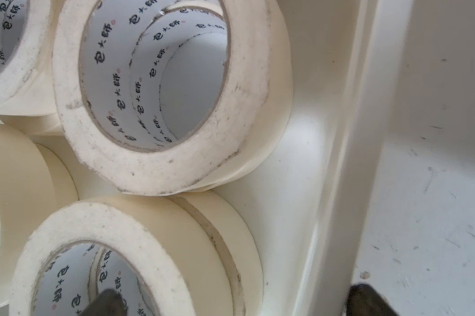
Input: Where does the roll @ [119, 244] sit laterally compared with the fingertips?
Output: 4.7 centimeters to the left, more or less.
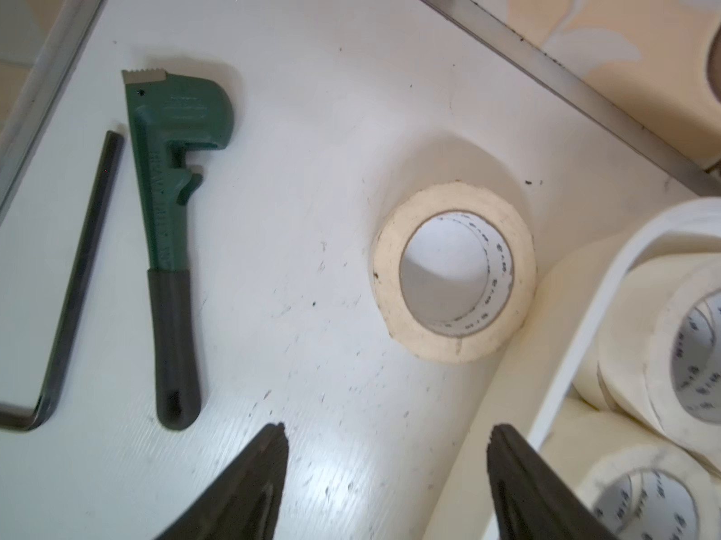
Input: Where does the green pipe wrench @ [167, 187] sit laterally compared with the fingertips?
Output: 14.2 centimeters to the left, more or less.
